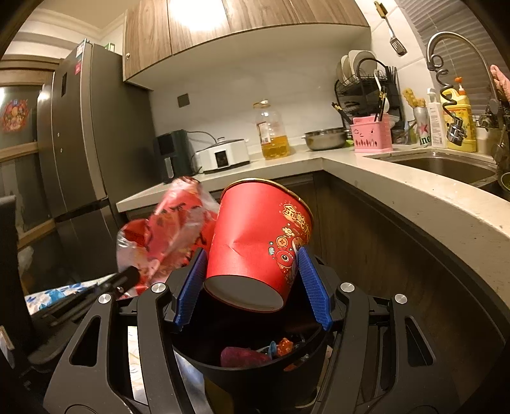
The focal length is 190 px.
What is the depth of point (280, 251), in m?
0.111
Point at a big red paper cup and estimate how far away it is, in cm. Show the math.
Position in the image: (263, 224)
Edge pixels: (214, 235), (295, 253)
Apparent size = sqrt((295 - 214)^2 + (253 - 235)^2) = 83 px
True size ≈ 5.4 cm
Depth = focal length * true size / apparent size = 190 * 5.4 / 83 = 12.4 cm
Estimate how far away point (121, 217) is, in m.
0.842
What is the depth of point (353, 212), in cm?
51.1
